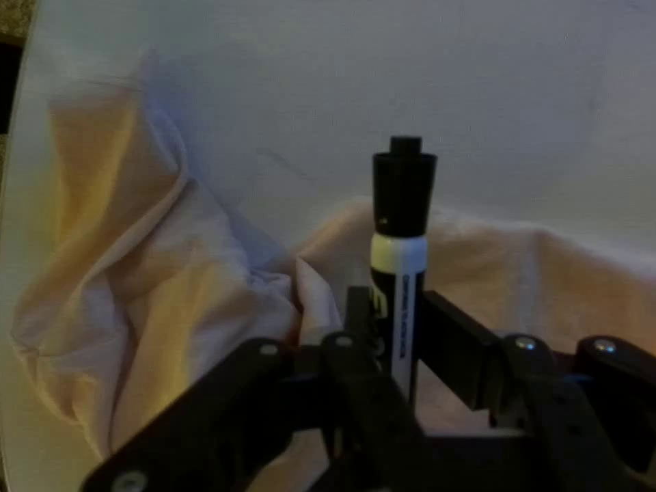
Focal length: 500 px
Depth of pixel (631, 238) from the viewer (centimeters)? 22.8 cm
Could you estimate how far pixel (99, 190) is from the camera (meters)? 0.204 m
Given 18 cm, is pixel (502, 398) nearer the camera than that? yes
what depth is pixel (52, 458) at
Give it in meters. 0.272 m
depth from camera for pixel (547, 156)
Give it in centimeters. 22.0 cm
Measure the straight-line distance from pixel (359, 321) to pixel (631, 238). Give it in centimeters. 15.3 cm
